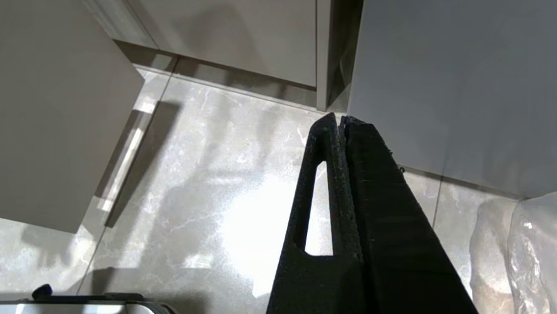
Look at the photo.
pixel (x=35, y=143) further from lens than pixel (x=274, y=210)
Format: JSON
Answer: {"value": false}
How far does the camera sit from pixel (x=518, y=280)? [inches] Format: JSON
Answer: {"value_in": 27.1}
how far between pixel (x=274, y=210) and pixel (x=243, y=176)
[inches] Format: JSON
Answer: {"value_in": 3.7}
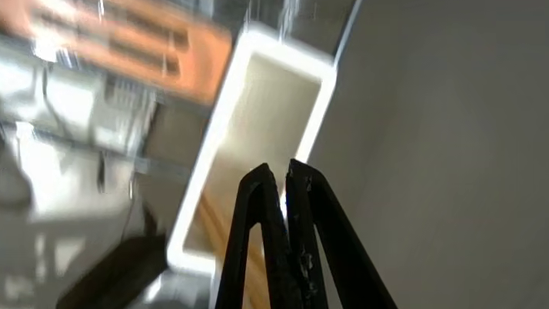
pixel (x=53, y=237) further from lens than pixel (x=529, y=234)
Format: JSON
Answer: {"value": true}
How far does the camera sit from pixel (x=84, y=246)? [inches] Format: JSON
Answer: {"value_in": 35.3}
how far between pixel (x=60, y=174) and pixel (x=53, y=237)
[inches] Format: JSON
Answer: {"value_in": 4.6}
